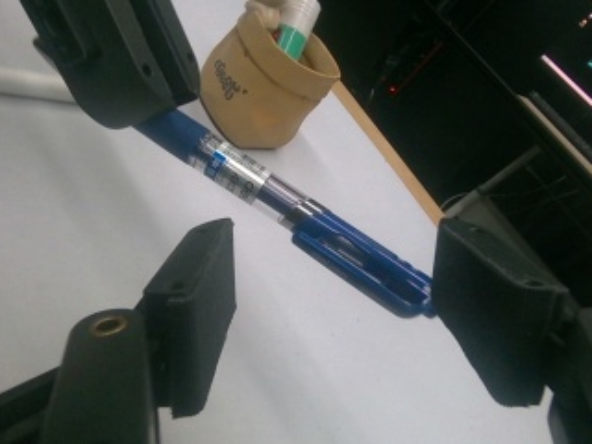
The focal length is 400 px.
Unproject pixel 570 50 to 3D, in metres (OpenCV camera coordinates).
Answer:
(0.936, -0.584, 1.367)

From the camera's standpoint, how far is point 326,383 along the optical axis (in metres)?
0.21

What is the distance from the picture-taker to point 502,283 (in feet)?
0.23

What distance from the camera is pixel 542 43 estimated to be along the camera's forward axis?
1669mm

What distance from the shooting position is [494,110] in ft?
5.39

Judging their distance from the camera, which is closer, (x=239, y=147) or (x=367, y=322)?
(x=367, y=322)

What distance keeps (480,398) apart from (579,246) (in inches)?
68.56

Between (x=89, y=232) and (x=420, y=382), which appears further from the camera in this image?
(x=420, y=382)

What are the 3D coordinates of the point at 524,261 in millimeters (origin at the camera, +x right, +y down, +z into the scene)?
(43, 7, 75)

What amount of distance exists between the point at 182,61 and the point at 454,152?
1827 millimetres

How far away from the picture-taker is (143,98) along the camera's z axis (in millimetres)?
102

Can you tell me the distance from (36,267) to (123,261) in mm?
34

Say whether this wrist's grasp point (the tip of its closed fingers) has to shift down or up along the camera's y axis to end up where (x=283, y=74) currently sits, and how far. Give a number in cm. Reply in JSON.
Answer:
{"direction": "up", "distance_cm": 9.9}

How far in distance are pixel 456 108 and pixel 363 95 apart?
42.9cm

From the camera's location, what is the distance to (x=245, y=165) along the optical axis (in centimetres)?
11.1

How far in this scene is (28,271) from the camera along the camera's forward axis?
0.510 feet

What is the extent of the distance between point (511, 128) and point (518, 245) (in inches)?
18.27

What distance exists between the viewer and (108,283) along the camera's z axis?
172mm

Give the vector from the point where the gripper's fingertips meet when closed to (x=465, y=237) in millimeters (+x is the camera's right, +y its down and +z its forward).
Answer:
(27, -3, -29)

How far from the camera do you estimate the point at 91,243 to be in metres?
0.18

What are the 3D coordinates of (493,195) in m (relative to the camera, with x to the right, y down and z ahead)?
(0.871, -0.119, 1.780)

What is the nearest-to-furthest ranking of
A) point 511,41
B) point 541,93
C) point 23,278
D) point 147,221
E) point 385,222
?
point 23,278
point 147,221
point 385,222
point 541,93
point 511,41

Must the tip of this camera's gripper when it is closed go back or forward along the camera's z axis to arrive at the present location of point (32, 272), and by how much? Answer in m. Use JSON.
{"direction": "forward", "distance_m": 0.044}

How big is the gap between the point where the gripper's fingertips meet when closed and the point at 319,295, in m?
0.14

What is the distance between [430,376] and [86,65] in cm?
26.0

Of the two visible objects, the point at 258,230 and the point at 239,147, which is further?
the point at 239,147

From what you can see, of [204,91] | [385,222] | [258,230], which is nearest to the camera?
[258,230]
